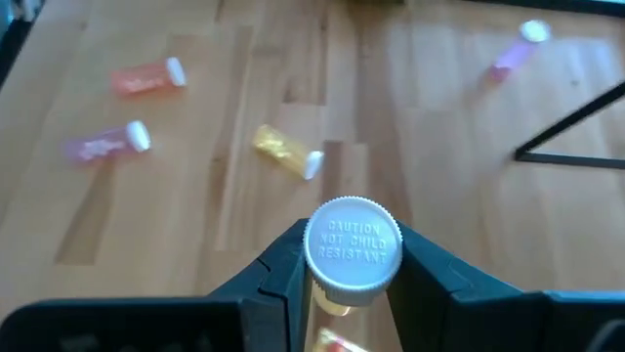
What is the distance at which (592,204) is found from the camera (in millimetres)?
307

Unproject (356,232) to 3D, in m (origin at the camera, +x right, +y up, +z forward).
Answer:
(0.010, -0.015, 0.084)

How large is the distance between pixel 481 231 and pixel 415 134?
112 mm

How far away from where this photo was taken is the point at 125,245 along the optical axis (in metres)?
0.260

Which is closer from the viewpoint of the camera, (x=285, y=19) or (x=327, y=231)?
(x=327, y=231)

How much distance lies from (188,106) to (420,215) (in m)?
0.247

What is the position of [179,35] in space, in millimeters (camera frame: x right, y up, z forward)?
(-152, 153, 342)

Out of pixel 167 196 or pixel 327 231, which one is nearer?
pixel 327 231

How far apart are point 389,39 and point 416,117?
0.346ft

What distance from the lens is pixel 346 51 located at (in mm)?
355

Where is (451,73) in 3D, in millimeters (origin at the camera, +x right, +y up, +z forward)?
(150, 116, 357)

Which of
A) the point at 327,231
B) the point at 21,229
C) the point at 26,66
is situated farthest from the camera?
the point at 26,66

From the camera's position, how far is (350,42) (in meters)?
0.360

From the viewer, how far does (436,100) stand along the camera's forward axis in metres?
0.342

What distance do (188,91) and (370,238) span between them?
0.294 meters

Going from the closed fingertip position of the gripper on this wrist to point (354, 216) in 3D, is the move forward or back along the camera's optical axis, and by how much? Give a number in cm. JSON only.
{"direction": "back", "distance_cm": 2.3}

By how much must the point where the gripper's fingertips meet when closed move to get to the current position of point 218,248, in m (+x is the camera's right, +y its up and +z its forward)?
(-0.095, -0.043, 0.157)

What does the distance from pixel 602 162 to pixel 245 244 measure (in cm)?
37.2

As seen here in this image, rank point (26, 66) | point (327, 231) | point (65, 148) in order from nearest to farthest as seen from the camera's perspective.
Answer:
point (327, 231) < point (65, 148) < point (26, 66)

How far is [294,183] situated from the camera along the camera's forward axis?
0.293 m

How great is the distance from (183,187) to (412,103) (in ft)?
0.803

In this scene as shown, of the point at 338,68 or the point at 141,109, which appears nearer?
the point at 141,109

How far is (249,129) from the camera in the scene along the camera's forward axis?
30.9 cm

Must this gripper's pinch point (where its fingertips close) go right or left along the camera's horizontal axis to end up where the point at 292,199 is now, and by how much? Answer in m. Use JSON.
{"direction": "left", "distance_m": 0.034}

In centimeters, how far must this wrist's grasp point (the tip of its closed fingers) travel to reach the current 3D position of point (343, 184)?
18.9

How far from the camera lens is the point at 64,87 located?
0.307 meters

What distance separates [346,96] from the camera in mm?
334
